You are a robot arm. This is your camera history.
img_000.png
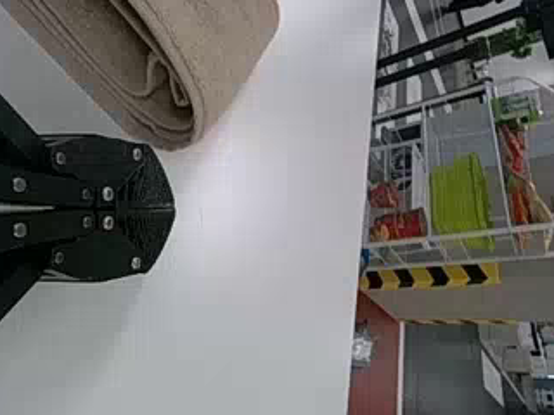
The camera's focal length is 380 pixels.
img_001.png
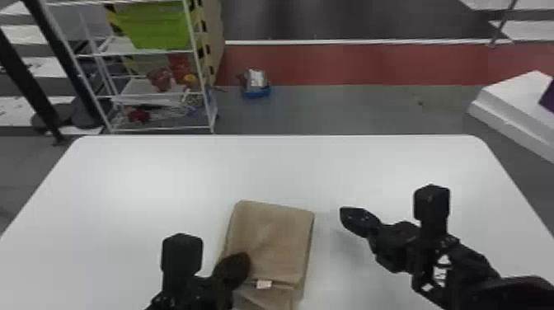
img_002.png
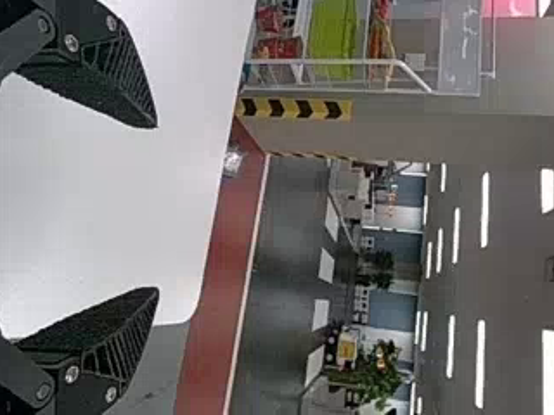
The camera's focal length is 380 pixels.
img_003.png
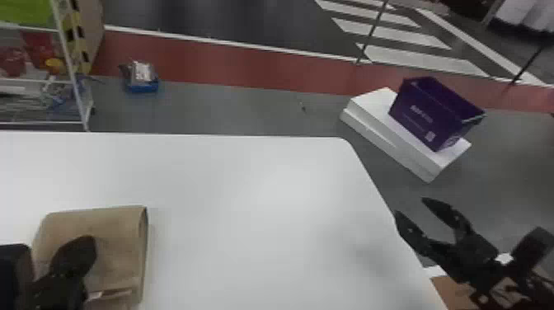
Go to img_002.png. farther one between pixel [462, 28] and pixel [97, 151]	pixel [462, 28]
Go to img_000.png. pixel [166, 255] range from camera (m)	0.24
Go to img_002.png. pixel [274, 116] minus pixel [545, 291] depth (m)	-1.11
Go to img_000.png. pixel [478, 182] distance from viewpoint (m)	1.46
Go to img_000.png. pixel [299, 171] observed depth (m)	0.38
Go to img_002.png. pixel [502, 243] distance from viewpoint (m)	5.17
